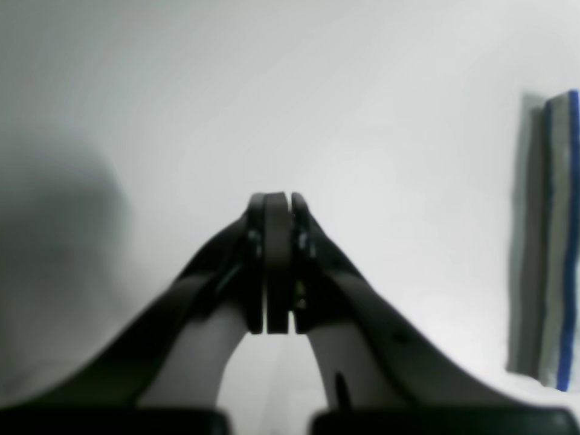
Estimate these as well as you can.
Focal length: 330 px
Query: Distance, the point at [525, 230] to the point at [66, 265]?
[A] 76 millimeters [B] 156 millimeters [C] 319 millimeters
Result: [C]
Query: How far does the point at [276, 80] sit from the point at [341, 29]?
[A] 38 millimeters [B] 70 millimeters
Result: [B]
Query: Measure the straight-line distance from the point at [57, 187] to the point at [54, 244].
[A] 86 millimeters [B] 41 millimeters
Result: [B]
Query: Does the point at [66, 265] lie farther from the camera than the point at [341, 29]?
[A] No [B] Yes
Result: [A]
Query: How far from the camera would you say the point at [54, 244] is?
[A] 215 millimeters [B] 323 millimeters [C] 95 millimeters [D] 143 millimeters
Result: [A]
